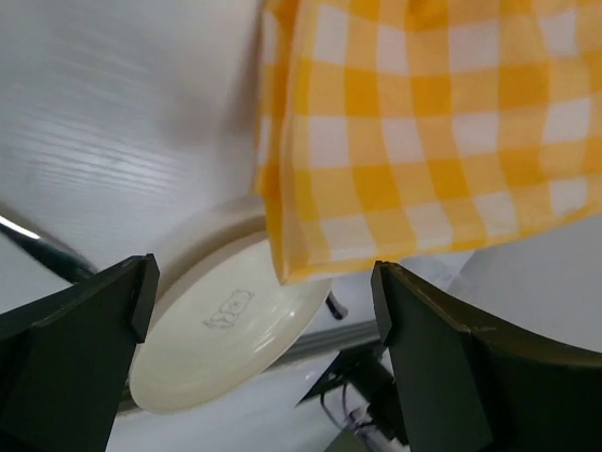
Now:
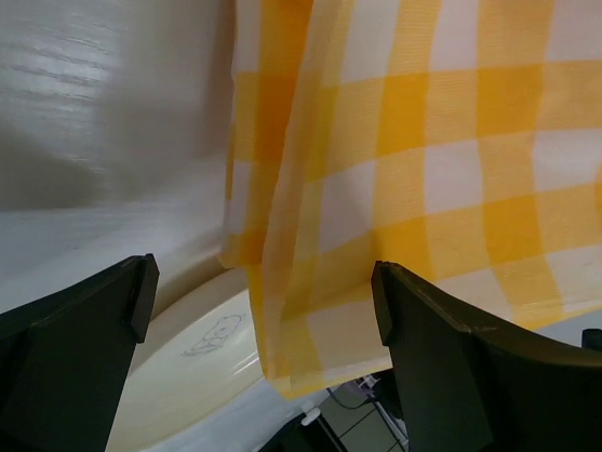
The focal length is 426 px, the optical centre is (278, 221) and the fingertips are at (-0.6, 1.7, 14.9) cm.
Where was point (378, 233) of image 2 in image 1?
[355, 169]
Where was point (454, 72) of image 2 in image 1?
[394, 75]
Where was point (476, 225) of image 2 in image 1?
[423, 174]
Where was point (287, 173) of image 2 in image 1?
[287, 122]
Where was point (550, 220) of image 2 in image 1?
[471, 173]
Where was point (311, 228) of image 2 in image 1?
[303, 158]
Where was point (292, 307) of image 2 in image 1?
[301, 212]
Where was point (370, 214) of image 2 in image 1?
[347, 156]
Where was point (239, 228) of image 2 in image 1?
[263, 162]
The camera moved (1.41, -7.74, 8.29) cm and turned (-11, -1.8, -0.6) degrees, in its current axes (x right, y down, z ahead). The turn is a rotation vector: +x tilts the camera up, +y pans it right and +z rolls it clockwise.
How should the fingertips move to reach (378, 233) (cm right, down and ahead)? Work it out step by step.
Match in image 1: (355, 169)
Lens distortion: small
Without the rotation = (355, 169) rotated by (11, 1.8, 0.6) degrees = (374, 83)
Shift in y = 83 - 233 = -150 px
Pixels from centre = 83 - 221 = -138 px
Depth = (focal length * move down - pixels from centre * move ahead) / shift = (426 * (-7.74) - (-138) * 8.29) / (-150) = (-3297.24 - (-1144.02)) / (-150) = -2153.22 / (-150) = 14.4 cm
Right of the camera = (x - centre x) * depth / focal length = (378 - 278) * 14.4 / 426 = 3.4 cm
Down from the camera = (y - centre y) * depth / focal length = (233 - 221) * 14.4 / 426 = 0.4 cm
From the fingertips = (right, down, depth) - fingertips = (3.4, 0.4, 14.4) - (-0.6, 1.7, 14.9) = (4.0, -1.3, -0.5) cm
Between the fingers? maybe
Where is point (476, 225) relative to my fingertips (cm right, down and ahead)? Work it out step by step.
Match in image 1: (423, 174)
Lens distortion: small
Without the rotation = (423, 174) rotated by (11, 1.8, 0.6) degrees = (445, 89)
Shift in y = 89 - 225 = -136 px
Pixels from centre = 89 - 221 = -132 px
Depth = (focal length * move down - pixels from centre * move ahead) / shift = (426 * (-7.74) - (-132) * 8.29) / (-136) = (-3297.24 - (-1094.28)) / (-136) = -2202.96 / (-136) = 16.2 cm
Right of the camera = (x - centre x) * depth / focal length = (476 - 278) * 16.2 / 426 = 7.5 cm
Down from the camera = (y - centre y) * depth / focal length = (225 - 221) * 16.2 / 426 = 0.2 cm
From the fingertips = (right, down, depth) - fingertips = (7.5, 0.2, 16.2) - (-0.6, 1.7, 14.9) = (8.1, -1.5, 1.3) cm
Between the fingers? no
